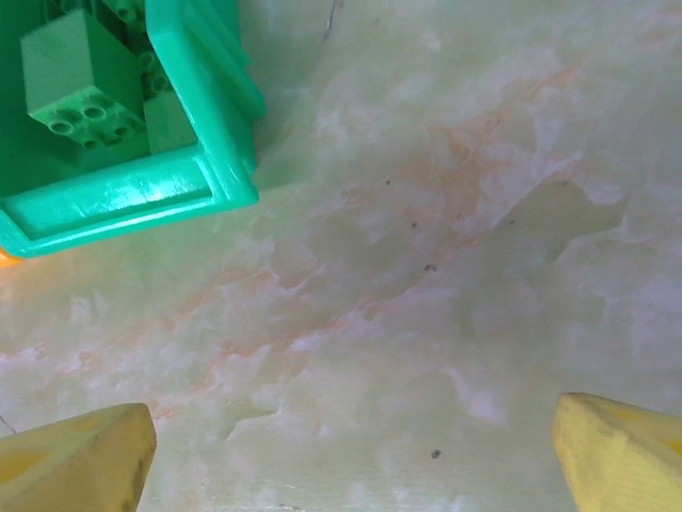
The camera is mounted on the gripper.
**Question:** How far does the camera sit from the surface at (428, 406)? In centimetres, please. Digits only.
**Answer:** 16.2

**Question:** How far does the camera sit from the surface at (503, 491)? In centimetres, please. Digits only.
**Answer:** 15.0

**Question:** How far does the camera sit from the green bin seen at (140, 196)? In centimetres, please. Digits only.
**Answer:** 16.8

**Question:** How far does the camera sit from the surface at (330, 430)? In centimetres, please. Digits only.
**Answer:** 17.0

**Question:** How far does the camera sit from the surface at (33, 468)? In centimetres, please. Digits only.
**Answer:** 6.5

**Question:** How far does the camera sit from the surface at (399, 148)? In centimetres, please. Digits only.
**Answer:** 18.4

